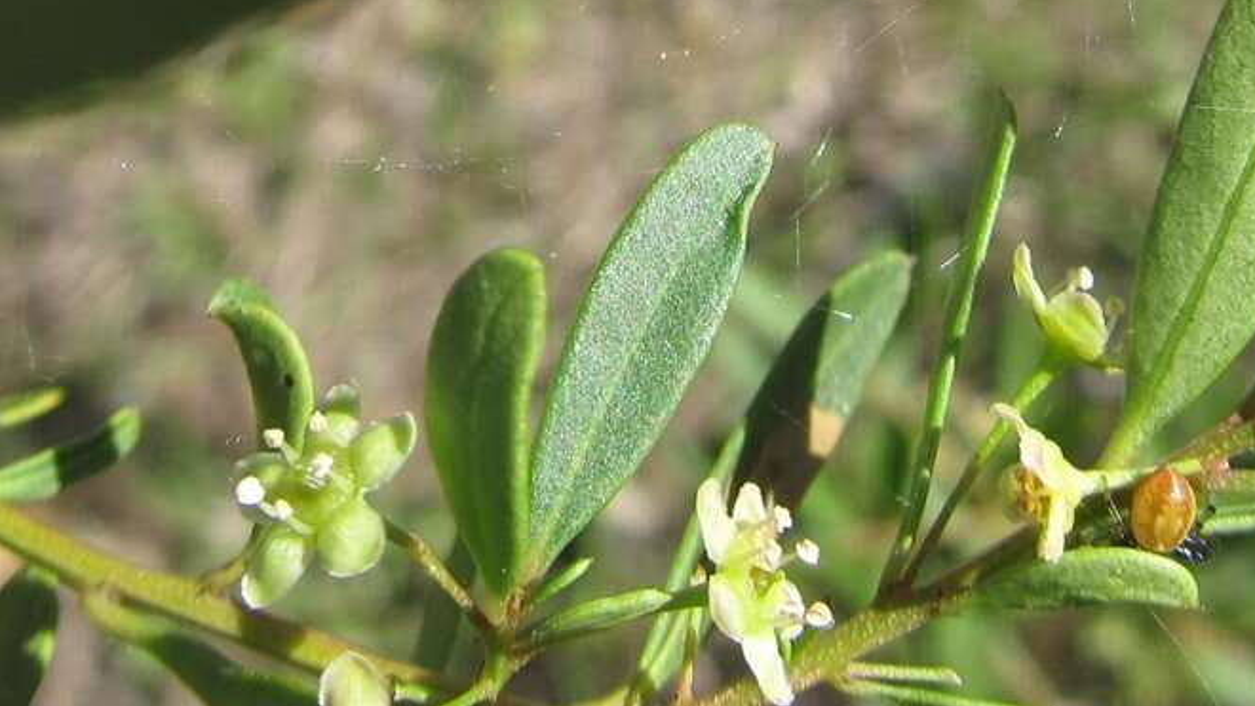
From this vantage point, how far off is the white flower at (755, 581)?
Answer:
4 inches, roughly.
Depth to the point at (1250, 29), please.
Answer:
About 4 inches.
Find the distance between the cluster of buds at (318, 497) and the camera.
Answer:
It's 4 inches away.
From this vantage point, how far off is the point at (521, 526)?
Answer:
Maybe 4 inches.
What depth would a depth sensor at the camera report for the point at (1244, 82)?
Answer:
About 4 inches.
